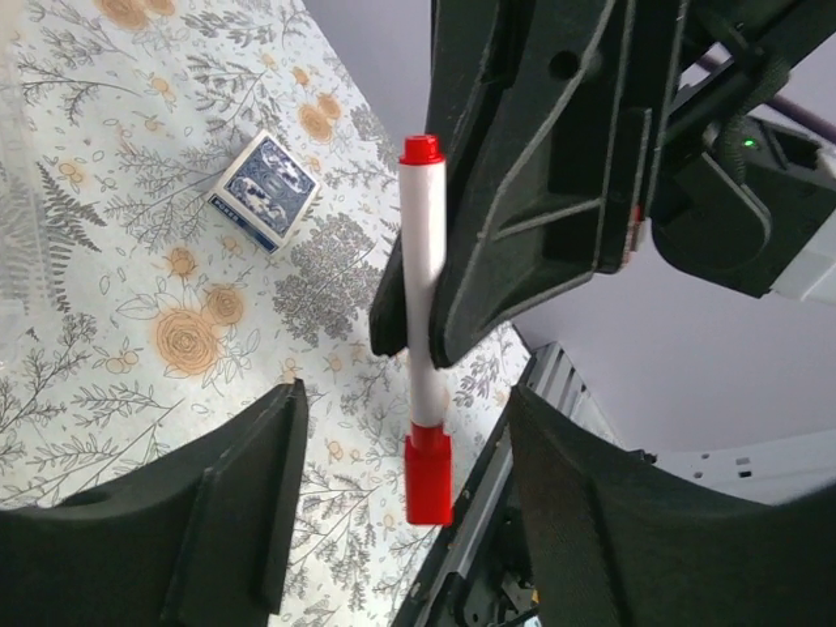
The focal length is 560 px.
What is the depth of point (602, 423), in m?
0.765
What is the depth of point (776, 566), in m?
0.044
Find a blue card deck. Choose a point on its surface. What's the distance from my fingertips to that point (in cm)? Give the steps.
Where the fingertips would meet: at (404, 390), depth ≈ 14.9 cm
Blue card deck: at (264, 191), depth ≈ 42.4 cm
Ahead = object depth - fingertip depth = 42.4 - 14.9 = 27.5 cm
Right of the fingertips ≈ -11.0 cm
Down from the fingertips ≈ -11.6 cm
Total distance = √(ahead² + right² + down²) = √(27.5² + (-11.0)² + (-11.6)²) = 31.8 cm
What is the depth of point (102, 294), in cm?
32.3
